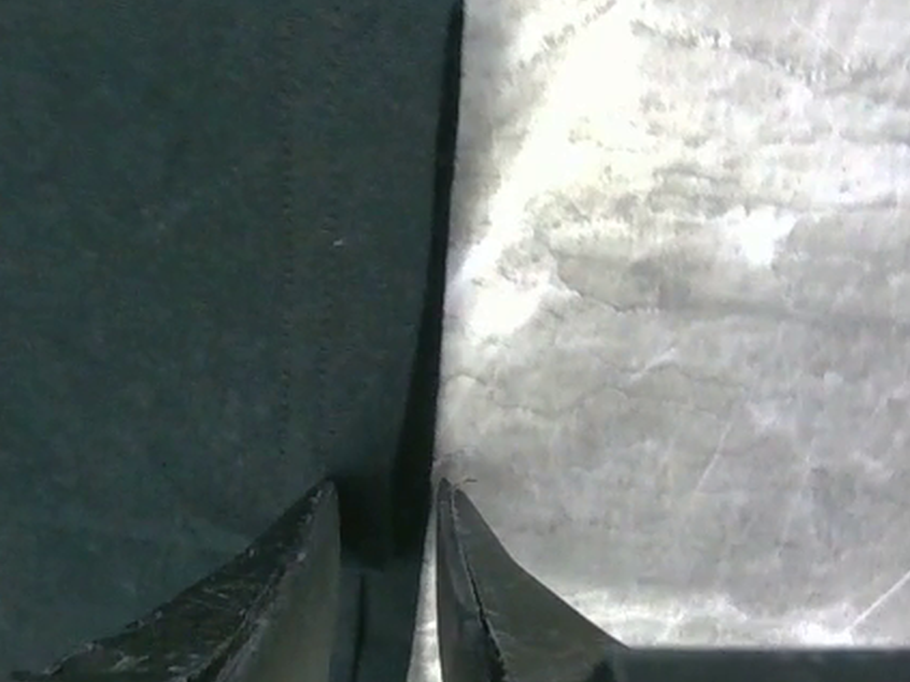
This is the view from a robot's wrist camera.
**What is the distance that the fingertips are from the t-shirt at (33, 211) in mm? Number only.**
77

